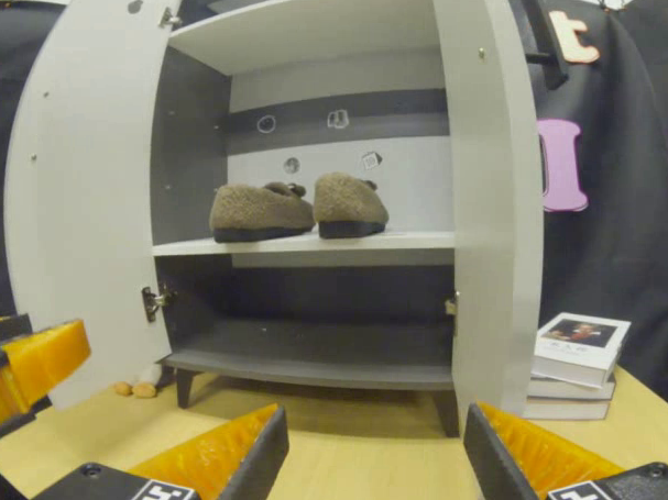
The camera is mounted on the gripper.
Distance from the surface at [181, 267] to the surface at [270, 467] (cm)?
55.9
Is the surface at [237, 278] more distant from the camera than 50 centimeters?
Yes.
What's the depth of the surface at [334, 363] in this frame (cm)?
48.0
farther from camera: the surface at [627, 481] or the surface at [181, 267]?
surface at [181, 267]
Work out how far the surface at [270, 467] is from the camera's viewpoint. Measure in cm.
10.9
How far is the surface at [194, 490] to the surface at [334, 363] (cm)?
42.9
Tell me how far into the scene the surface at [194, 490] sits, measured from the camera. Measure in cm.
6.8
